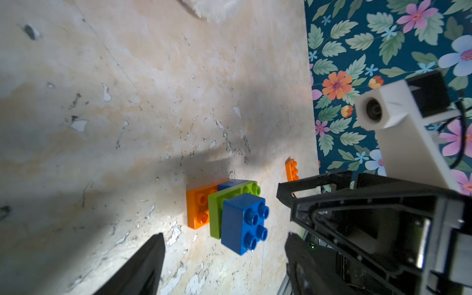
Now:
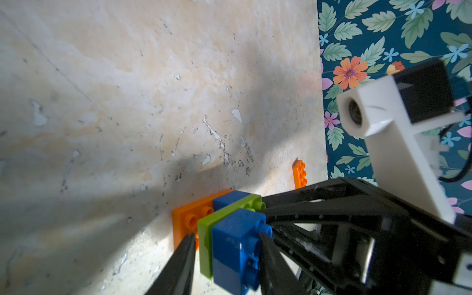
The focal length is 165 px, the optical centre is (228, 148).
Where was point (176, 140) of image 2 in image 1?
[190, 125]
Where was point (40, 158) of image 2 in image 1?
[105, 123]
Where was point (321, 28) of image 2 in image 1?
[310, 46]
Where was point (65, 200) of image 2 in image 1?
[118, 155]
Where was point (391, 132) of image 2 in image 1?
moved
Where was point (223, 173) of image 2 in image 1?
[225, 158]
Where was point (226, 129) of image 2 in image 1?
[228, 122]
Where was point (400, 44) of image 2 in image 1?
[378, 61]
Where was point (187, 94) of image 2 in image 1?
[199, 90]
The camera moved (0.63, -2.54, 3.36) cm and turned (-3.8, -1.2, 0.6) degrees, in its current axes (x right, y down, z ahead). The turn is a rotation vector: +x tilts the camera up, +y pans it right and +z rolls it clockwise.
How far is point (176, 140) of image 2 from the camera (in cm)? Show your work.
Same point in image 1: (190, 125)
Lens distortion: small
Without the rotation = (190, 125) rotated by (3.8, 1.2, -0.6) degrees = (193, 114)
Disparity in y = 114 - 140 = -26 px
Pixels from centre = 114 - 148 = -34 px
Depth = (focal length * move down - pixels from centre * move ahead) / disparity = (165 * (-2.54) - (-34) * 3.36) / (-26) = (-419.1 - (-114.24)) / (-26) = -304.86 / (-26) = 11.7 cm
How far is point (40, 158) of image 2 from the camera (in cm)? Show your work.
Same point in image 1: (105, 123)
Lens distortion: small
Without the rotation = (105, 123) rotated by (3.8, 1.2, -0.6) degrees = (109, 113)
Disparity in x = 109 - 40 = 69 px
Pixels from centre = 109 - 228 = -119 px
Depth = (focal length * move right - pixels from centre * move ahead) / disparity = (165 * 0.63 - (-119) * 3.36) / 69 = (103.95 - (-399.84)) / 69 = 503.79 / 69 = 7.3 cm
